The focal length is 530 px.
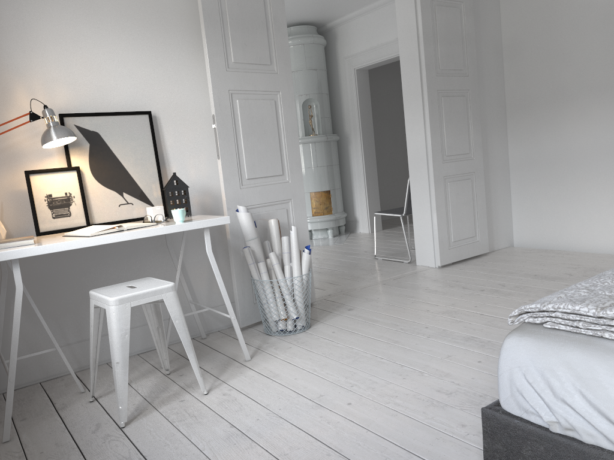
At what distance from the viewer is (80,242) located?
227 cm

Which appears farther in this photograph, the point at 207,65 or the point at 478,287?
the point at 478,287

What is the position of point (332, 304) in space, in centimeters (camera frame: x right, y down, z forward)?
(18, 54, 374)

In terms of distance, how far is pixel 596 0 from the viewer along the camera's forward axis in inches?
167

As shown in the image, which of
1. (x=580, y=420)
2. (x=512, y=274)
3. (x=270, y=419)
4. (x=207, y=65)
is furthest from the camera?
(x=512, y=274)

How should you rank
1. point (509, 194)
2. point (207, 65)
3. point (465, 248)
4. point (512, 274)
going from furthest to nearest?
point (509, 194) > point (465, 248) > point (512, 274) > point (207, 65)

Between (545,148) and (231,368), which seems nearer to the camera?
(231,368)

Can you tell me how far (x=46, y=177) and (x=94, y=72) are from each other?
0.65 m

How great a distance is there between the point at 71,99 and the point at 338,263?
9.94 ft

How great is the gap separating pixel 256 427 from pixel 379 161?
6.54 meters

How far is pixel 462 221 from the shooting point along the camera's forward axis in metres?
4.64

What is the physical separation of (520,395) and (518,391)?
0.04ft

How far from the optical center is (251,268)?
125 inches

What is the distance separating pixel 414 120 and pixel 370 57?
2.37 meters

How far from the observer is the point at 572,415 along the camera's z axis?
1.18 meters

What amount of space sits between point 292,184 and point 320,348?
1.21 metres

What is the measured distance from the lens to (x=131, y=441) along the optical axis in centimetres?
208

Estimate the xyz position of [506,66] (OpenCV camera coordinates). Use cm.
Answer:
(186, -152, 497)

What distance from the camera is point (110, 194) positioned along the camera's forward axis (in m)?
2.92

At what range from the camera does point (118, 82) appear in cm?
300

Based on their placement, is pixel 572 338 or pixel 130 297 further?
pixel 130 297

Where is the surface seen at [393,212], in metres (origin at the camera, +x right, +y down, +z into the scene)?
(0.82, -0.14, 5.06)

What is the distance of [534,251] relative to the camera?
480 cm
